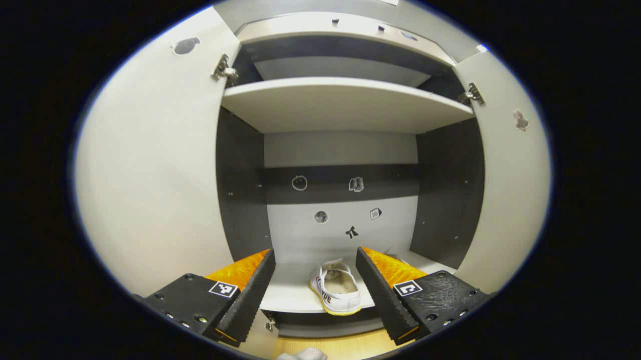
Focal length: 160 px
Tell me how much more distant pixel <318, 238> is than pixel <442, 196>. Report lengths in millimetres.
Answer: ~130 millimetres
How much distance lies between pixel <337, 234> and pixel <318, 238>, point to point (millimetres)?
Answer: ~61 millimetres
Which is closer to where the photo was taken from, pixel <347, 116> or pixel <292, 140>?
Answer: Pixel <347, 116>
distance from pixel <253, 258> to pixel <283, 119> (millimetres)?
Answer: ~300 millimetres
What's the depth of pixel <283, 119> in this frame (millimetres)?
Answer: ~313 millimetres
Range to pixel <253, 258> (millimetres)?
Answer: ~120 millimetres
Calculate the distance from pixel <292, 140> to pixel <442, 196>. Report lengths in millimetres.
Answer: ~455 millimetres
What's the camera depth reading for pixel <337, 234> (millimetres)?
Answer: ~471 millimetres
